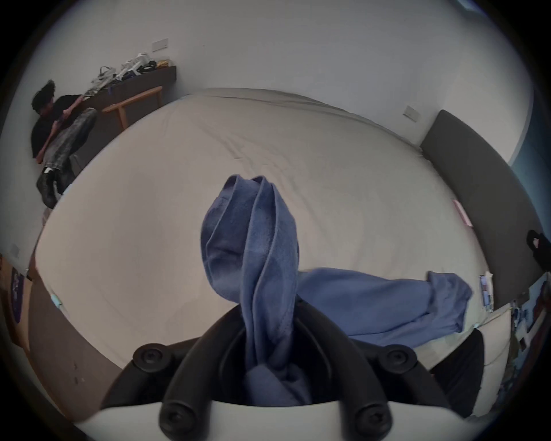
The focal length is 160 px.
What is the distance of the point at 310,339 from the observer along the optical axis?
6.0cm

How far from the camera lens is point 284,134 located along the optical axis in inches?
20.51

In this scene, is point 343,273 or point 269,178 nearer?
point 343,273

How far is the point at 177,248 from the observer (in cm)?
23.4

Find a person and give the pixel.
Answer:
(56, 131)

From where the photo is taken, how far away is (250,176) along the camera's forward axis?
359 mm

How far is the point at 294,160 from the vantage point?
16.83 inches

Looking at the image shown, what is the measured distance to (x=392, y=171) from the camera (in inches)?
21.13

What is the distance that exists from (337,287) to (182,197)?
32.6 cm

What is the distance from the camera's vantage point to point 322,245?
0.28 meters

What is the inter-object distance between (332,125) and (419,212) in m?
0.57

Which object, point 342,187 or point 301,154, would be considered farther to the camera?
point 301,154

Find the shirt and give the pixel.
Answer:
(256,254)

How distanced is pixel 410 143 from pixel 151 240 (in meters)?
1.76

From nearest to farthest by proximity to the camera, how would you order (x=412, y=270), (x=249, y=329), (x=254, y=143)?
(x=249, y=329) < (x=412, y=270) < (x=254, y=143)

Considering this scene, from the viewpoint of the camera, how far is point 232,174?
352 millimetres

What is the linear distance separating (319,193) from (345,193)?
0.07 m

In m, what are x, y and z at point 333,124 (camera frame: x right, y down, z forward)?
(0.294, -0.490, 0.703)

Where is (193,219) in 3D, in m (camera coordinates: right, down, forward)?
(-0.148, -0.004, 0.271)
